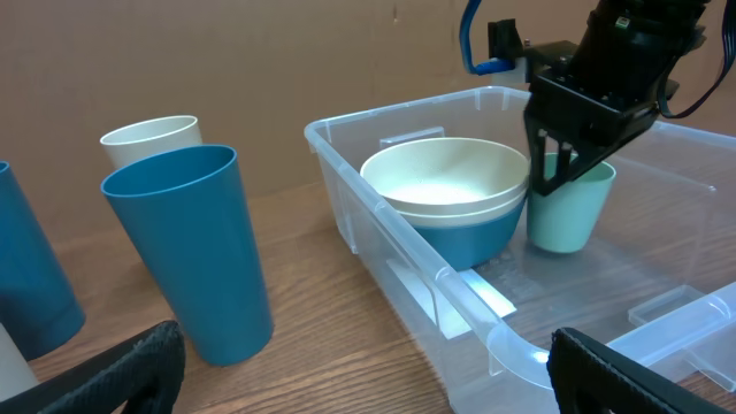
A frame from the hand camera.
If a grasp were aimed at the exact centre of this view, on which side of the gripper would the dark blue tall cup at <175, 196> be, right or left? Left.
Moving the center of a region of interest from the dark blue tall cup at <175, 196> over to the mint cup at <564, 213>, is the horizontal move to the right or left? Right.
